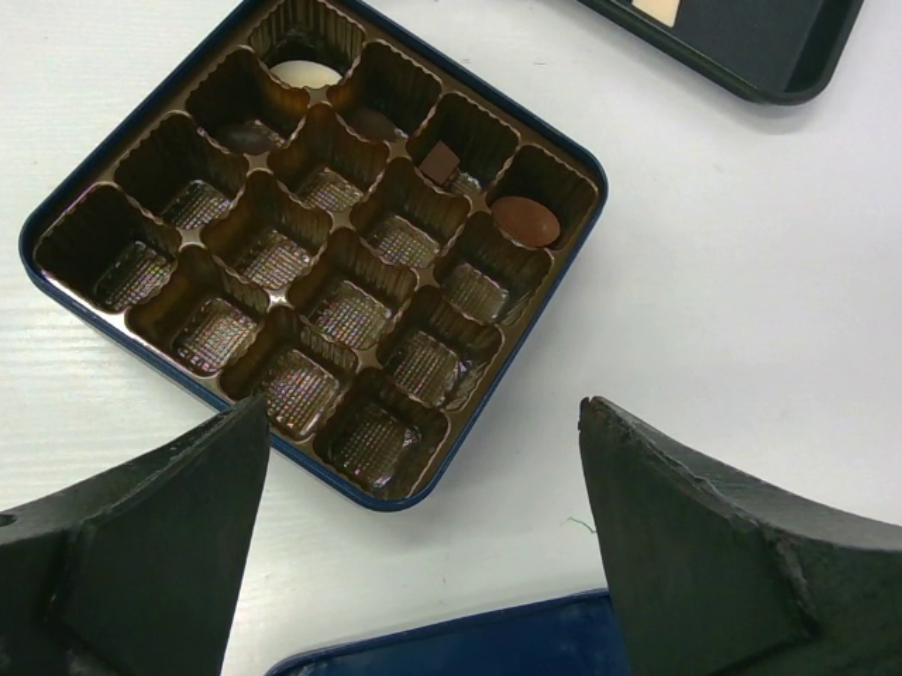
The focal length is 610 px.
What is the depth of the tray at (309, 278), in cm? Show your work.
Physical span ≈ 18.2 cm
Edges: (141, 105), (513, 354)
Span in pixels = sqrt((513 - 141)^2 + (354 - 105)^2) = 448 px
Distance = focal length * physical span / span in pixels = 610 * 18.2 / 448 = 24.8 cm
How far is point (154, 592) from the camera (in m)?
0.087
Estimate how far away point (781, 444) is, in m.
0.318
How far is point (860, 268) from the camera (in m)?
0.356
